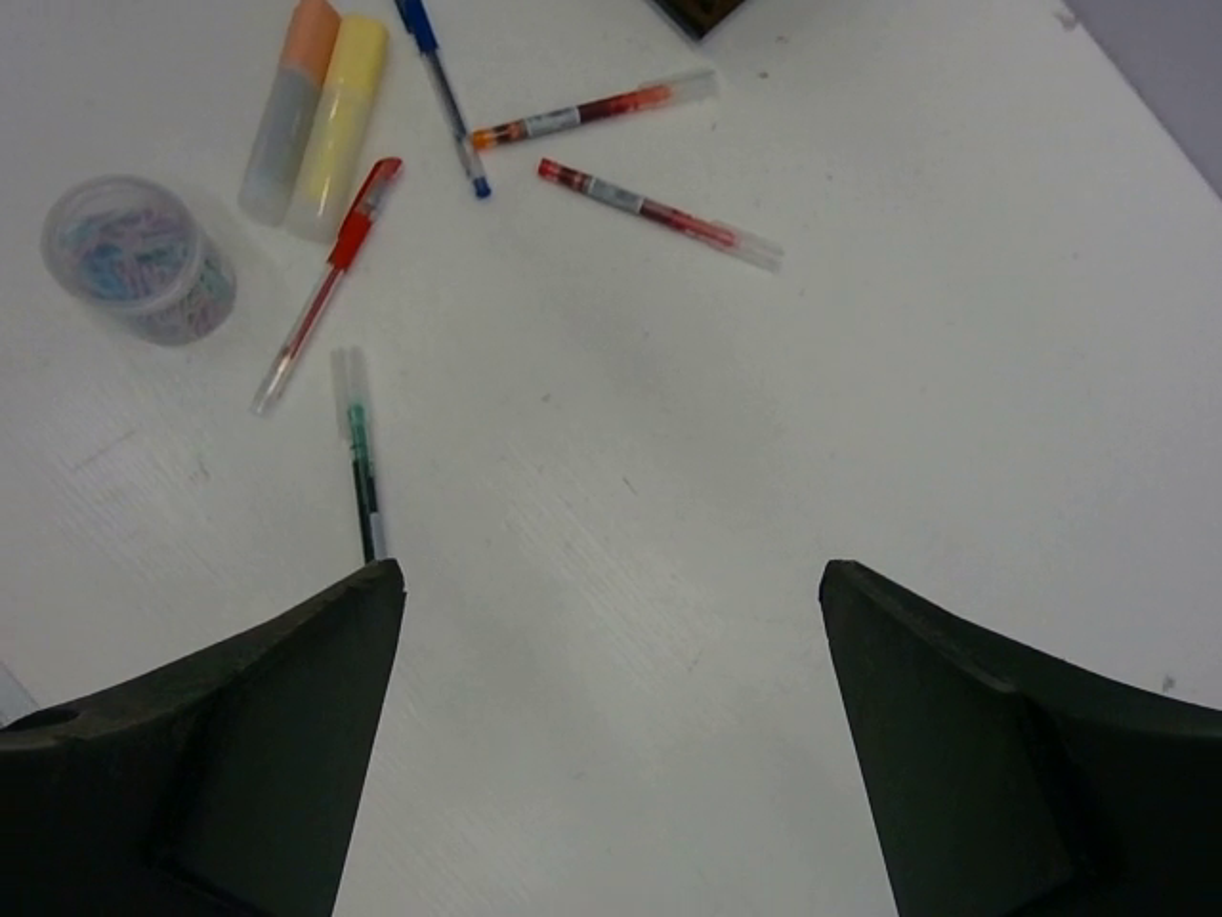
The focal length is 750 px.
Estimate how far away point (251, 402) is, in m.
0.36
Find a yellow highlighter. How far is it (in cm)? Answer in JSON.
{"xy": [354, 71], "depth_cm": 37.3}
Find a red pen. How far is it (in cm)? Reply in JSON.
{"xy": [367, 209], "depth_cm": 37.7}
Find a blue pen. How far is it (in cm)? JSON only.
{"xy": [472, 170], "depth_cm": 39.2}
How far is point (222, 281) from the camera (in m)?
0.35
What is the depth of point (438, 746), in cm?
35.8
